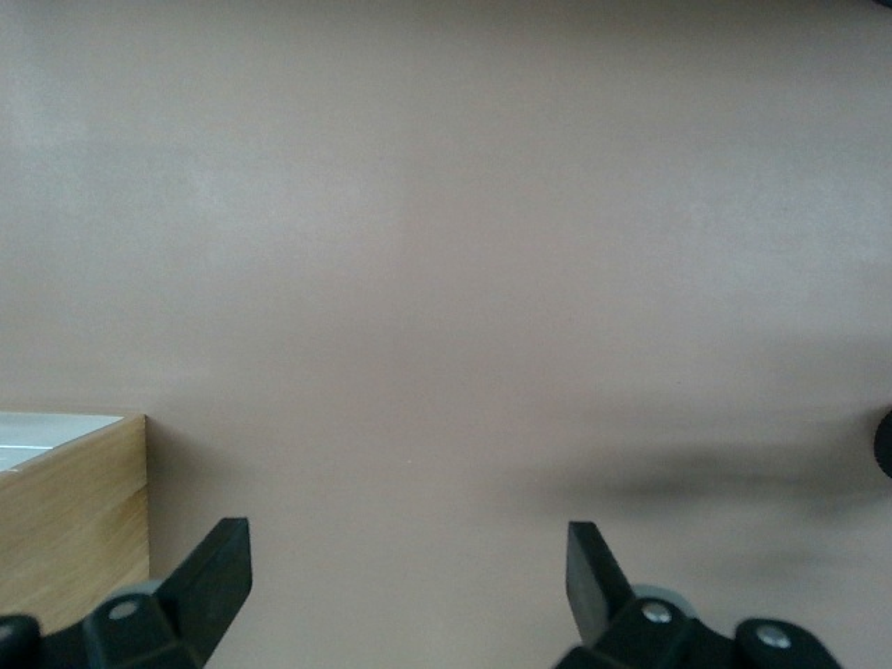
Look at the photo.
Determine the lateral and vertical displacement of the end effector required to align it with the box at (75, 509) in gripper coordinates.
11.9in to the left and 4.7in down
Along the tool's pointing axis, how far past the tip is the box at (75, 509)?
10.9in
